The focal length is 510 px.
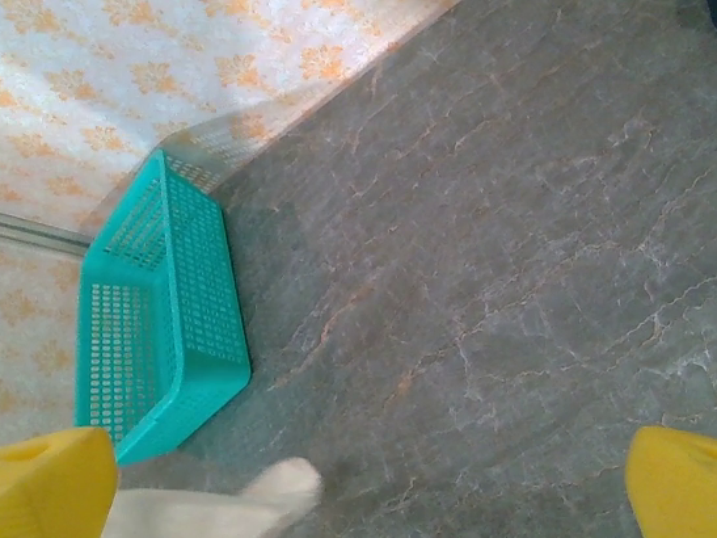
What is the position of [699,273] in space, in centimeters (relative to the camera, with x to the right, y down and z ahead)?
(19.5, 0.3, 28.7)

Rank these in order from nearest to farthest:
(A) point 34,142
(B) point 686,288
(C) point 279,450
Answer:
1. (B) point 686,288
2. (C) point 279,450
3. (A) point 34,142

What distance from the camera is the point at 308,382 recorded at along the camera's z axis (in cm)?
50.4

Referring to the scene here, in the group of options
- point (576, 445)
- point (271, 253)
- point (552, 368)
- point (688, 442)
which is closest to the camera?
point (688, 442)

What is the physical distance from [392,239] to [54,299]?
0.65 meters

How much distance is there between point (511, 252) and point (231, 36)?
0.36 metres

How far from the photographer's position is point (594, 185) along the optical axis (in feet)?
1.13

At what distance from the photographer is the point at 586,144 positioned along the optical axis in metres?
0.35

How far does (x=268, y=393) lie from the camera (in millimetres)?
545

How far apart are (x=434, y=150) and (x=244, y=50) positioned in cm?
24.1

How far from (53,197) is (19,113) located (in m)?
0.19

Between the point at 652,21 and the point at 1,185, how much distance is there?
0.82m

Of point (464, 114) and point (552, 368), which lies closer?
point (552, 368)

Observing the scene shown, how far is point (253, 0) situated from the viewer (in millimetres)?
485

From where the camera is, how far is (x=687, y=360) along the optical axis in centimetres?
28.2

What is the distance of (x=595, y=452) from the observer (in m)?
0.30

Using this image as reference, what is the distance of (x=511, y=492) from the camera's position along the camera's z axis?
1.099 ft

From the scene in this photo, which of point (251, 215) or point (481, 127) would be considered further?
point (251, 215)

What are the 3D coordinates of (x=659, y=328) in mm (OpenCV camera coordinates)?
(177, 35, 295)

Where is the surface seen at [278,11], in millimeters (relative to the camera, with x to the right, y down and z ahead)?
(-78, -253, 497)

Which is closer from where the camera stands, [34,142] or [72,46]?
[72,46]

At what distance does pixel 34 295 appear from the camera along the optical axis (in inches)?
32.20

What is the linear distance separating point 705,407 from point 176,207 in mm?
546
